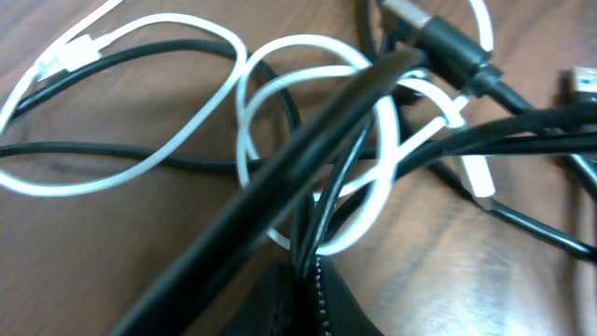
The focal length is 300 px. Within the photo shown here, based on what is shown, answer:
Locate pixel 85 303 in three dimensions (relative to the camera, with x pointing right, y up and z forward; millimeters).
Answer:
(-78, -49, 109)

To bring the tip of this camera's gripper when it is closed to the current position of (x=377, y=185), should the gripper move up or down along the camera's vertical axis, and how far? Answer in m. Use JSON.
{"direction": "up", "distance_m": 0.029}

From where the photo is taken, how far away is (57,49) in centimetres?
15.1

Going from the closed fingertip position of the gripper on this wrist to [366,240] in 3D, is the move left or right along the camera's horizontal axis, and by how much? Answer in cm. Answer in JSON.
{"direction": "right", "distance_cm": 2.4}

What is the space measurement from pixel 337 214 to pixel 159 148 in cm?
8.0

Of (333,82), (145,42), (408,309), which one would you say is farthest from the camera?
(145,42)

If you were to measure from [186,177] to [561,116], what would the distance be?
0.382ft

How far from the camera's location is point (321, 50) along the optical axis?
0.134 meters

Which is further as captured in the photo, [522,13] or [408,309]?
[522,13]

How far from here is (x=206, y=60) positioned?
0.139m

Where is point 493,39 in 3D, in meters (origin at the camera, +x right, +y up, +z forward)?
(0.081, 0.054, 0.126)

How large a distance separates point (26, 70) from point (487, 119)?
214 mm

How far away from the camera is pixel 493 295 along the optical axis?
0.095 metres

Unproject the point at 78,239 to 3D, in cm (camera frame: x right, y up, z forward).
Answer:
(-8.7, -2.8, 11.7)

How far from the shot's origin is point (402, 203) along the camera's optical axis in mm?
108

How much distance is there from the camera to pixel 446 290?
97 mm

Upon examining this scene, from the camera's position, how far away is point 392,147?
0.087m

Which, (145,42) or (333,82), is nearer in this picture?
(333,82)

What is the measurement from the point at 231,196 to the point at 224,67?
2.38 inches

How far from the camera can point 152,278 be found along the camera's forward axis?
0.109 metres

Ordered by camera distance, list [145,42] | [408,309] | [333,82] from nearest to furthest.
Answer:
[408,309] → [333,82] → [145,42]

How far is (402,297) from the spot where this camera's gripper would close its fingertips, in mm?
35

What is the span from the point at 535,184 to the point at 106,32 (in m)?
0.202

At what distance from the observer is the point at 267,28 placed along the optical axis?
14.1 centimetres

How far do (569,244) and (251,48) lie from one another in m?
0.141

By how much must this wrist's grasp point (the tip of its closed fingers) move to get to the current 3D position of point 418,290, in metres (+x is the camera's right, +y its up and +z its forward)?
(0.039, -0.006, 0.003)

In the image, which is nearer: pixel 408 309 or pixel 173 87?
pixel 408 309
